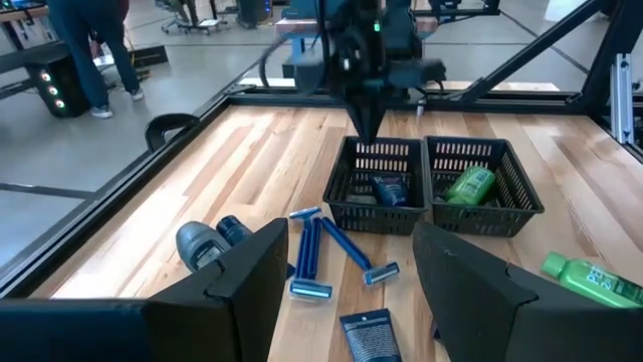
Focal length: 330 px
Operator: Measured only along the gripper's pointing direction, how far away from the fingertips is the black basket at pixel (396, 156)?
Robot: 35.1 cm
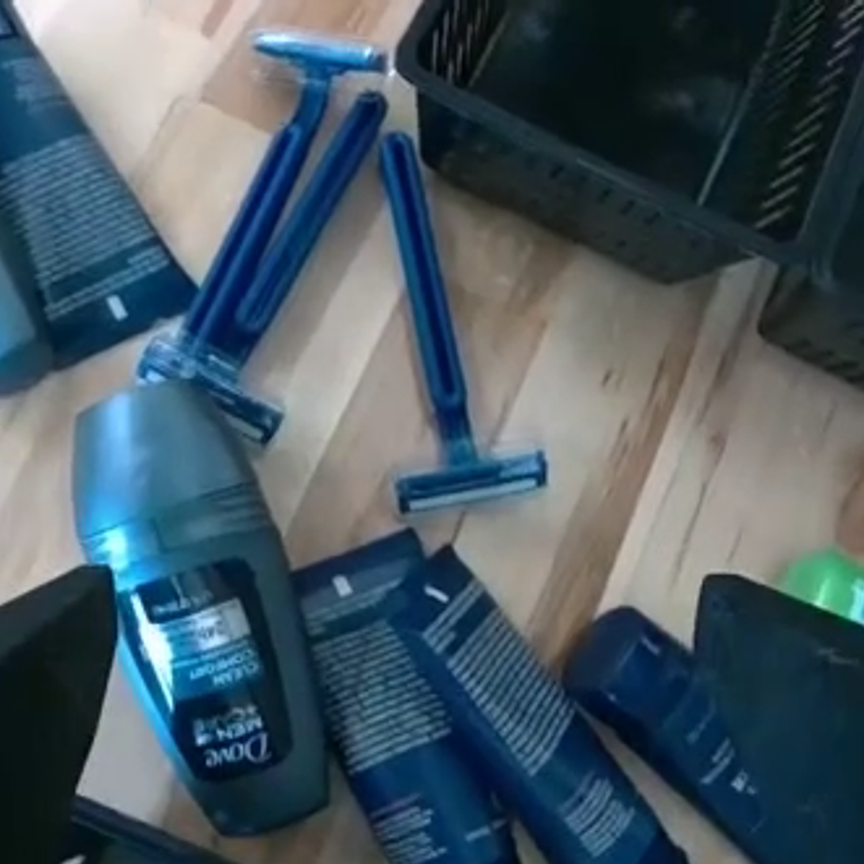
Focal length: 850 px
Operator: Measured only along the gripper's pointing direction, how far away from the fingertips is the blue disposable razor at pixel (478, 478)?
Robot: 11.4 cm
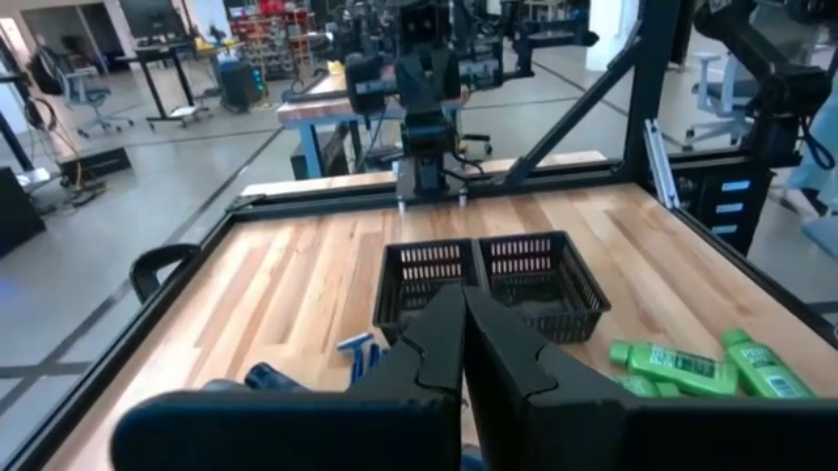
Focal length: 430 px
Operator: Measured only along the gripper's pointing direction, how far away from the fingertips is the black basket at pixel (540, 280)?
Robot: 38.2 cm
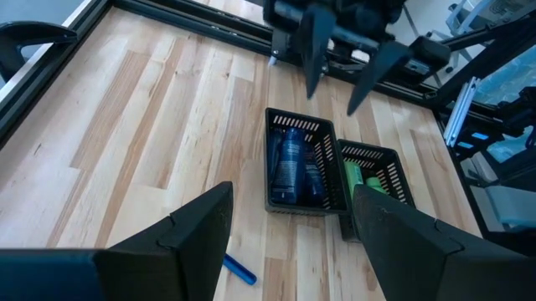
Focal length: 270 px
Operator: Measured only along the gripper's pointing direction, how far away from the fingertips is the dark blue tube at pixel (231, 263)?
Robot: 15.4 cm
